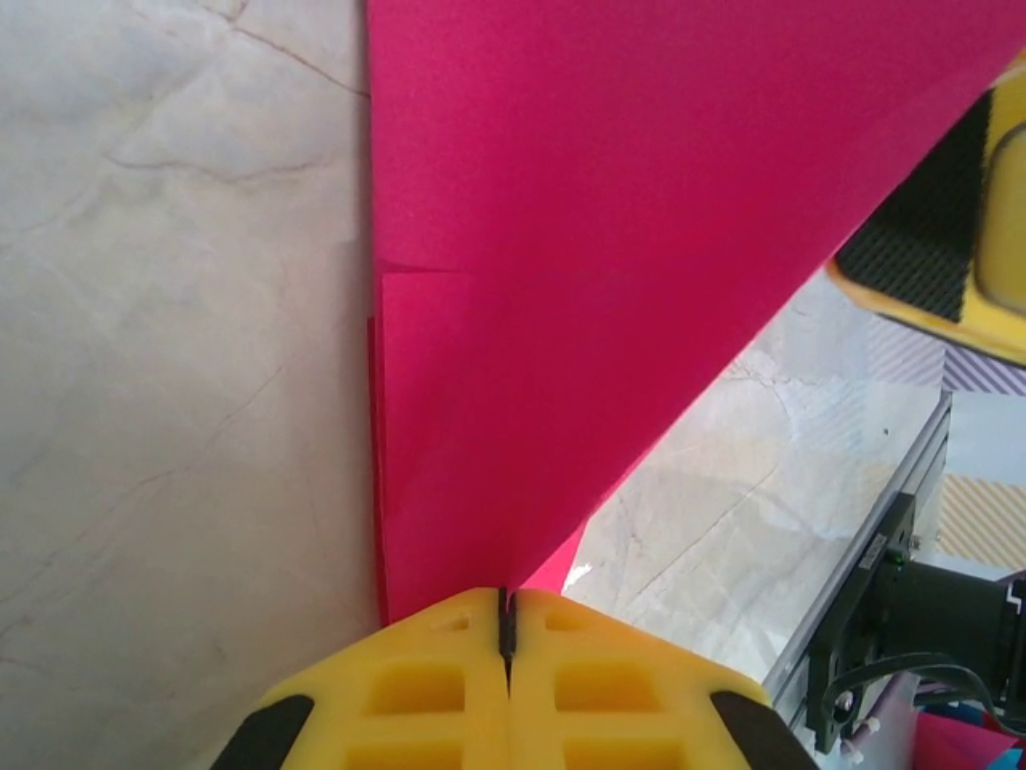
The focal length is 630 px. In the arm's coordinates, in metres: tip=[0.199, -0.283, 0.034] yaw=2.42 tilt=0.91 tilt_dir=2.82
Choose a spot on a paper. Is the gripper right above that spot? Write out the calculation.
Paper: pixel (614, 180)
Going straight down, the gripper lands at: (422, 589)
Offset right in the picture ~ 0.011 m
Offset up in the picture ~ 0.063 m
Picture right, in the arm's axes = (cos(yaw), sin(yaw)) = (cos(2.42), sin(2.42)) = (-0.751, 0.661)
Picture up, in the arm's axes = (-sin(yaw), cos(yaw)) = (-0.661, -0.751)
Move = offset right * picture right + offset up * picture up = 0.011 * (-0.751, 0.661) + 0.063 * (-0.661, -0.751) = (-0.050, -0.040) m
Target = tip + move = (0.199, -0.283) + (-0.050, -0.040) = (0.149, -0.323) m
Length of the move = sqrt((-0.050)**2 + (-0.040)**2) = 0.064 m
Lined up (within 0.02 m)? 0.064 >= 0.02, so no
